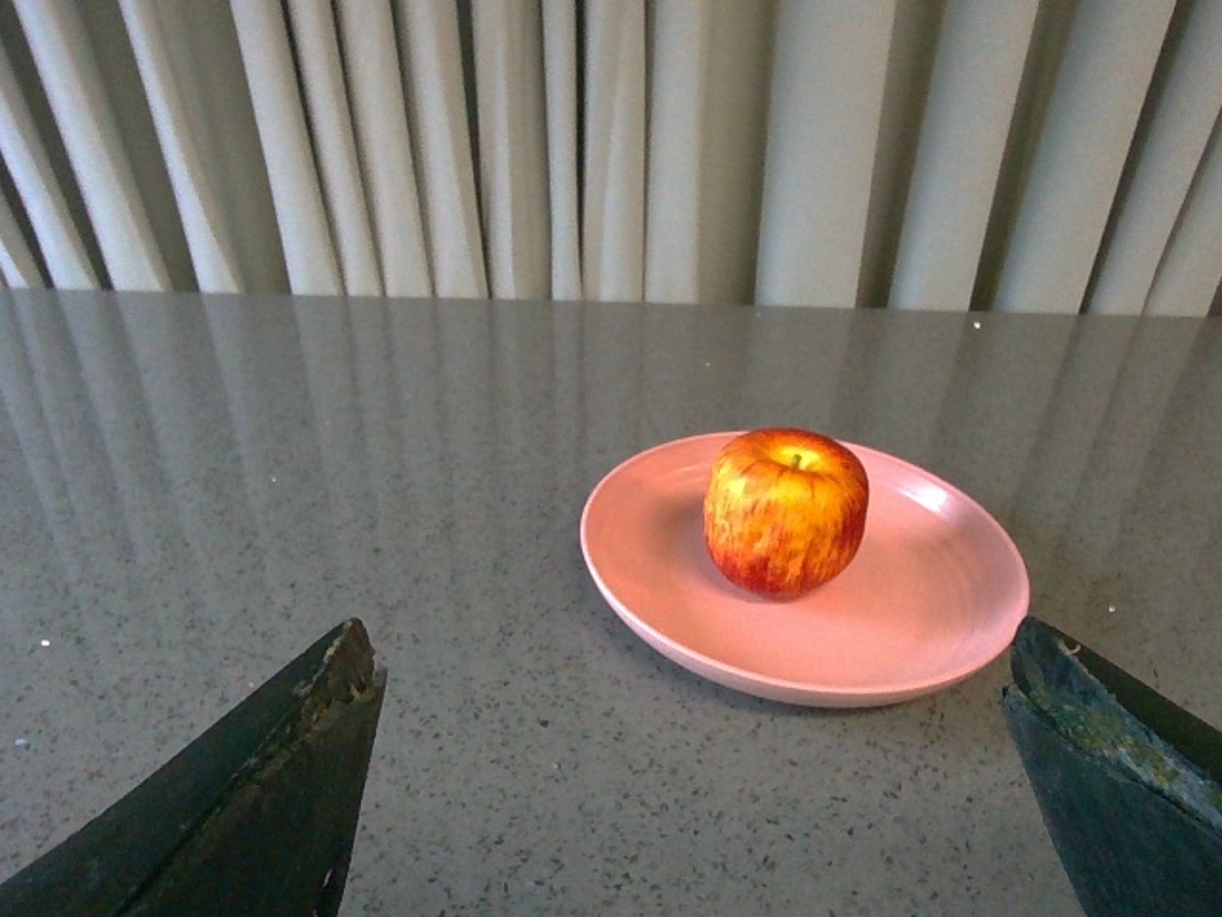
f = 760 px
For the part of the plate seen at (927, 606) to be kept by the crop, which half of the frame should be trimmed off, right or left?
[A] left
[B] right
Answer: [A] left
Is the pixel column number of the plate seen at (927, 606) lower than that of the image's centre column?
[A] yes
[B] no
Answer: [B] no
